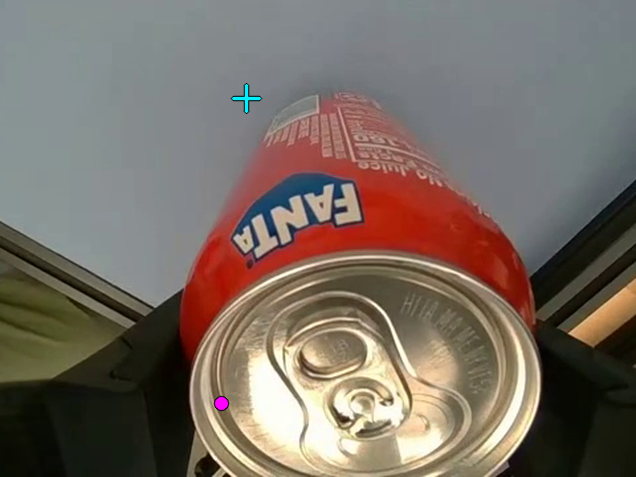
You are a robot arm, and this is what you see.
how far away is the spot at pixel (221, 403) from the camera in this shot 69 mm
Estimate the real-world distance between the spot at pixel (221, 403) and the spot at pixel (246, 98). 133 mm
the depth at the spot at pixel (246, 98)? 172 mm
